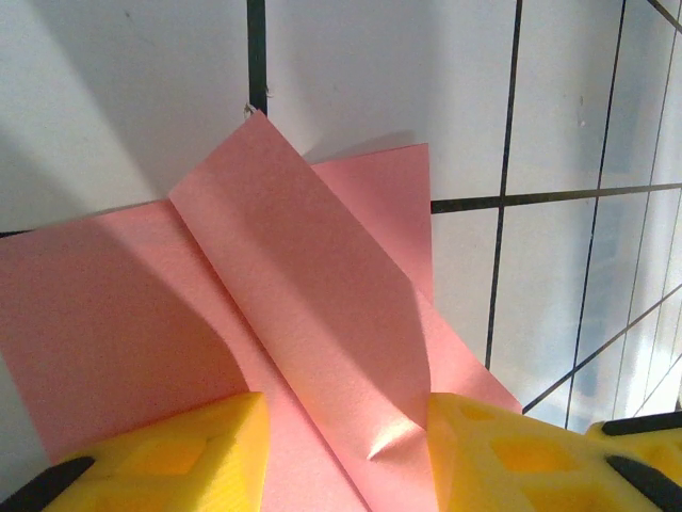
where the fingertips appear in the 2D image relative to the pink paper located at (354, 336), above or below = below
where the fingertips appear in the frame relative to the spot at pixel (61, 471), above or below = above
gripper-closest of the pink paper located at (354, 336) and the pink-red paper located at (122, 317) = pink paper
